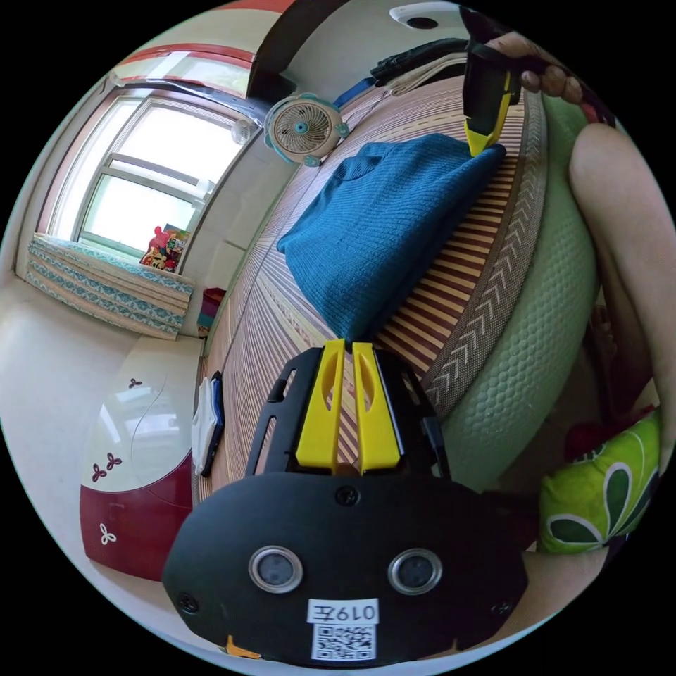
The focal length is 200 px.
What depth does the camera see the point at (x=177, y=318) at? In cm, please. Leave out the unit. Answer: 169.1
How far off is the point at (x=195, y=220) from whoever took this picture? In cm, please. Leave out the unit. Answer: 158.2
Is the point at (x=214, y=477) nearer to the point the photo was taken from than the point at (x=490, y=415)? True or false? Answer: False
Quick one: depth of the point at (x=307, y=320)? In cm, please. Leave out the unit. Answer: 36.8
